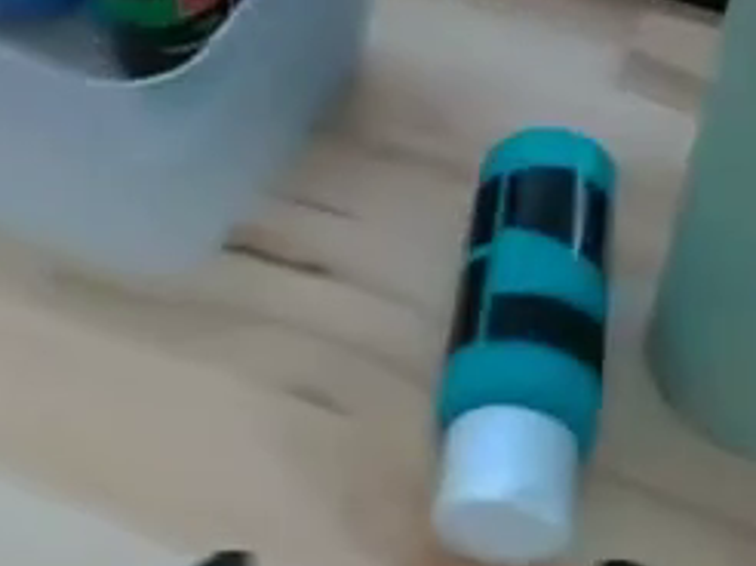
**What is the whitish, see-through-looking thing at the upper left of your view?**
It looks like a plastic bin with a few items in it.

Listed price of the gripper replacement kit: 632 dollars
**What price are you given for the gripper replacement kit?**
632 dollars

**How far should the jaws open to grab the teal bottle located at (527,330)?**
The teal bottle located at (527,330): about 3 centimeters.

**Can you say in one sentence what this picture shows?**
A teal bottle with a white cap lies on a pale wooden surface, between part of a whitish plastic bin and part of a pale green object.

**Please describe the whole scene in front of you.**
I see a light wooden surface with a teal, white-capped bottle lying on it, its cap towards the bottom of my view. At the upper left is a whitish plastic bin with some colourful items inside, and a smooth pale green object is cut off by the right edge. The picture is a little blurry, and small dark tips show along the bottom edge.

